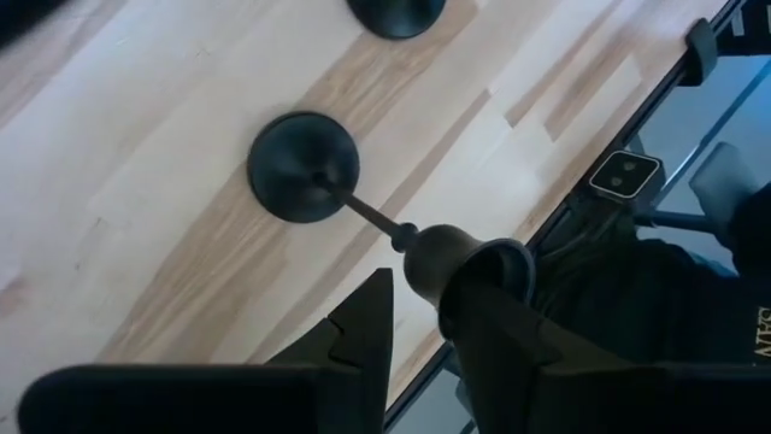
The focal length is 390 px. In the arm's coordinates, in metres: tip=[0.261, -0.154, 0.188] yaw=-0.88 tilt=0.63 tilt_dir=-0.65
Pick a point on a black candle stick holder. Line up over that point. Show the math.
Black candle stick holder: at (398, 18)
Spot straight below the gripper: (424, 288)
Error right in the picture ≈ 0.083 m, after correcting for the viewing angle (in raw pixels, the point is left of the landing spot)
Error up in the picture ≈ 0.111 m
Picture right, in the arm's axes = (cos(yaw), sin(yaw)) = (cos(-0.88), sin(-0.88)) = (0.637, -0.771)
Picture up, in the arm's axes = (-sin(yaw), cos(yaw)) = (0.771, 0.637)
Move = error right × picture right + error up × picture up = 0.083 × (0.637, -0.771) + 0.111 × (0.771, 0.637) = (0.138, 0.007) m
Target = tip + move = (0.261, -0.154) + (0.138, 0.007) = (0.399, -0.147) m
Distance to move = √(0.138² + 0.007²) = 0.138 m
Lined up already (within 0.02 m)? 0.138 ≥ 0.02, so no
